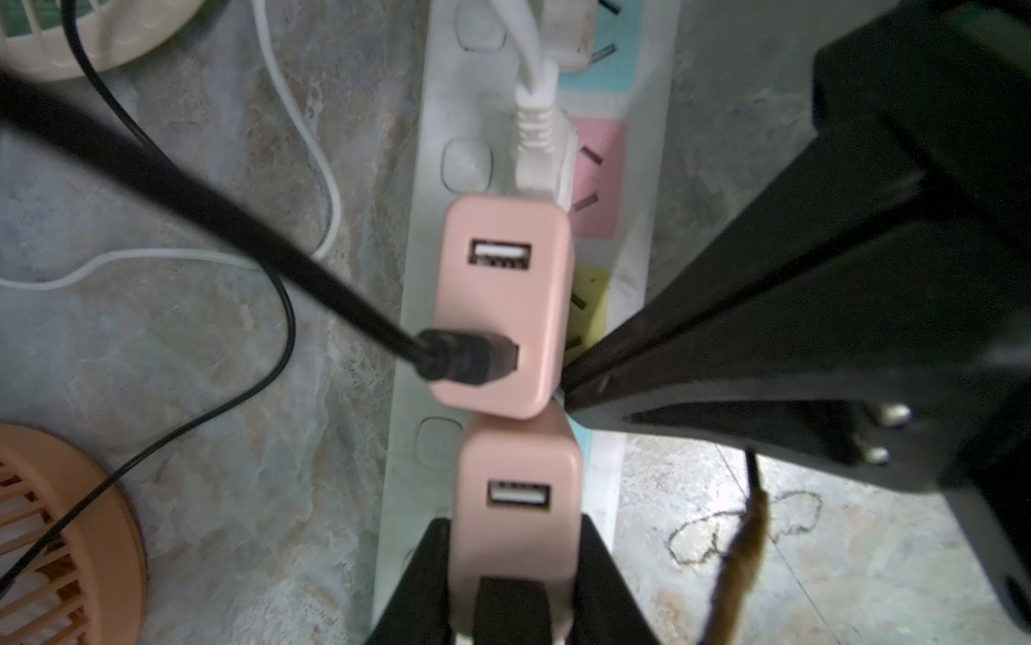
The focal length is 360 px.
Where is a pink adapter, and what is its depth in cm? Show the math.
Pixel: (521, 460)
Endpoints: (453, 512), (580, 523)
Apparent size = √((580 - 453)² + (523 - 512)²) = 127 px
Physical size ≈ 2.4 cm
Depth = focal length × physical size / apparent size = 360 × 2.4 / 127 = 6.8 cm
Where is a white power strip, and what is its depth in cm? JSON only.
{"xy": [614, 99], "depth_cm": 10.3}
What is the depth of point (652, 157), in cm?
10.5
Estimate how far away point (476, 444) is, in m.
0.068
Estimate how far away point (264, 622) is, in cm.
15.8
